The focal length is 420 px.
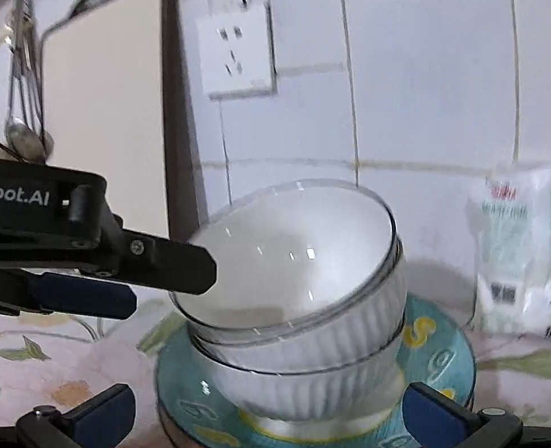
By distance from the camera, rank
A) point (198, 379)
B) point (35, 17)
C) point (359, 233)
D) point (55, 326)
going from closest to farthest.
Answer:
1. point (359, 233)
2. point (198, 379)
3. point (55, 326)
4. point (35, 17)

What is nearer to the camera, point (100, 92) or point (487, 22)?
point (487, 22)

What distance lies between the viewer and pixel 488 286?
319mm

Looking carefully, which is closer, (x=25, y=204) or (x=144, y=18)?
(x=25, y=204)

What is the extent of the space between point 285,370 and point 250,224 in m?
0.10

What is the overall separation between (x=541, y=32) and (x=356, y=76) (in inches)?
6.98

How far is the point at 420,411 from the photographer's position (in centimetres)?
11.1

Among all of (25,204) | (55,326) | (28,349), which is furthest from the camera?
(55,326)

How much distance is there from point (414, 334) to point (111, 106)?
0.43 m

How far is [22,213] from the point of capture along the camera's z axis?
9.2cm

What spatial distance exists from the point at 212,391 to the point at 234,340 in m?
0.10

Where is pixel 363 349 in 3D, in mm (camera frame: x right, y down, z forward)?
(40, 55, 179)

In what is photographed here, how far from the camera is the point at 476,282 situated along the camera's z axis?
34.0 centimetres

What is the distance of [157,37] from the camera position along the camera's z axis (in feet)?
1.43

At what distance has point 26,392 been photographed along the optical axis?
0.29 metres

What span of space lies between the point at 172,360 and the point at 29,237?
0.600ft

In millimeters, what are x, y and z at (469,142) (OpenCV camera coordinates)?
(169, -77, 342)

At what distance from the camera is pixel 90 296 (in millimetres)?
198

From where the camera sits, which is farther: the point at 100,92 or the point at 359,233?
the point at 100,92

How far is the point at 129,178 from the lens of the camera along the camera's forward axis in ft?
1.62

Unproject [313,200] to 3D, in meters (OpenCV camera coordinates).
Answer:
(0.022, -0.014, 0.247)

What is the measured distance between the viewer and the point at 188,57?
454 mm
